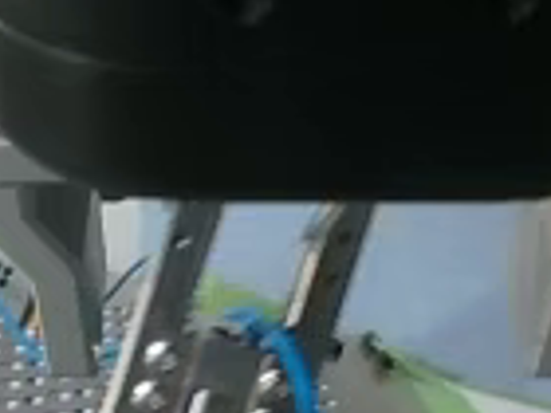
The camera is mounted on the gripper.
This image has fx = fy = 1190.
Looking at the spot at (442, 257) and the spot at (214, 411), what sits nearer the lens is the spot at (214, 411).
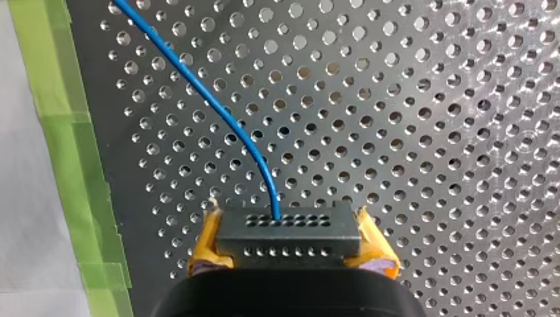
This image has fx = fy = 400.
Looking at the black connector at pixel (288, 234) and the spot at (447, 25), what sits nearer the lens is the black connector at pixel (288, 234).
